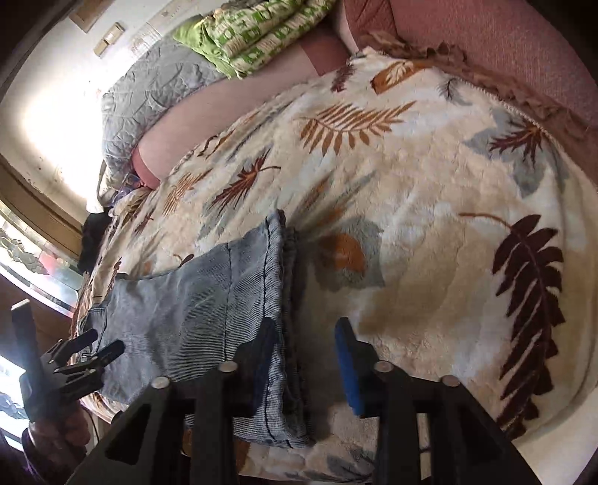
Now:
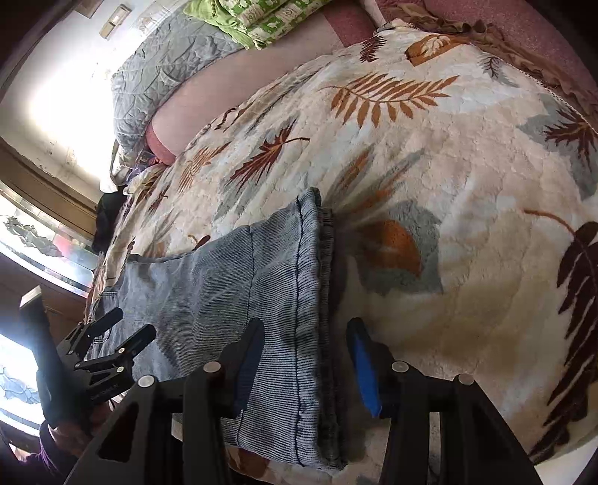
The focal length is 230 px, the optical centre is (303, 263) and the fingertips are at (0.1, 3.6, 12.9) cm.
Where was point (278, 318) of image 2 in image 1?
[250, 315]
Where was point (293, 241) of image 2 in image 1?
[262, 253]
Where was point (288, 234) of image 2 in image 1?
[259, 248]
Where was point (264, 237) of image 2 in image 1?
[240, 252]
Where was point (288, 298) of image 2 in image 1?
[258, 297]
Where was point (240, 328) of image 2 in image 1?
[220, 327]
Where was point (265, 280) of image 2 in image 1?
[240, 285]
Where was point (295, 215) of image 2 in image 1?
[264, 232]
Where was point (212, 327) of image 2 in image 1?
[195, 329]
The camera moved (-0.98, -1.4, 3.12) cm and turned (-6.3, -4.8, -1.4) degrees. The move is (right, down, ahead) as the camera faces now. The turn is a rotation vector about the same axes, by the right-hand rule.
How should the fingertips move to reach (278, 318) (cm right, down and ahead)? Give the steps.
Match in image 1: (250, 315)
Lens distortion: small
With the camera's turn undone = (250, 315) rotated by (6.3, 4.8, 1.4) degrees = (270, 287)
Disparity in y = 287 − 318 = -31 px
Pixels from centre = 287 − 263 = 24 px
Depth = (focal length × move down − pixels from centre × move ahead) / disparity = (230 × (-1.4) − 24 × 3.12) / (-31) = (-322 − 74.88) / (-31) = -396.88 / (-31) = 12.8 cm
Right of the camera = (x − centre x) × depth / focal length = (278 − 303) × 12.8 / 230 = -1.4 cm
Down from the camera = (y − centre y) × depth / focal length = (318 − 263) × 12.8 / 230 = 3.1 cm
From the fingertips = (right, down, depth) − fingertips = (-1.4, 3.1, 12.8) − (0.1, 3.6, 12.9) = (-1.5, -0.5, -0.1) cm
Between the fingers? yes
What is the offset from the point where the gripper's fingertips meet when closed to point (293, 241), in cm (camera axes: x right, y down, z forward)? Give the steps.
Match in image 1: (262, 253)
Lens distortion: small
With the camera's turn undone = (262, 253) rotated by (6.3, 4.8, 1.4) degrees = (282, 227)
Disparity in y = 227 − 241 = -14 px
Pixels from centre = 227 − 263 = -36 px
Depth = (focal length × move down − pixels from centre × move ahead) / disparity = (230 × (-1.4) − (-36) × 3.12) / (-14) = (-322 − (-112.32)) / (-14) = -209.68 / (-14) = 15.0 cm
Right of the camera = (x − centre x) × depth / focal length = (293 − 303) × 15.0 / 230 = -0.7 cm
Down from the camera = (y − centre y) × depth / focal length = (241 − 263) × 15.0 / 230 = -1.4 cm
From the fingertips = (right, down, depth) − fingertips = (-0.7, -1.4, 15.0) − (0.1, 3.6, 12.9) = (-0.8, -5.0, 2.1) cm
Between the fingers? no
